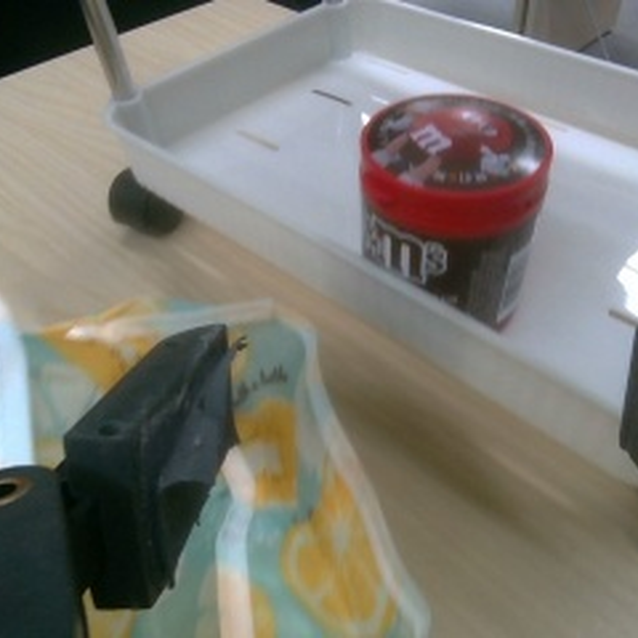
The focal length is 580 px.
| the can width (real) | 6.0 centimeters |
